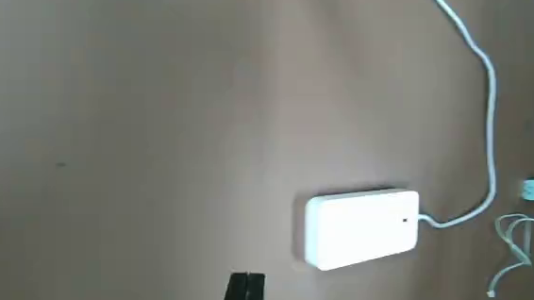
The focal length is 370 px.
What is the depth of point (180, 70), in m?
0.35
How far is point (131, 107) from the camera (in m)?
0.33
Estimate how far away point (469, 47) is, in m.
0.61
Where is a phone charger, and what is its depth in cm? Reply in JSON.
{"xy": [354, 227], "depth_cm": 46.4}
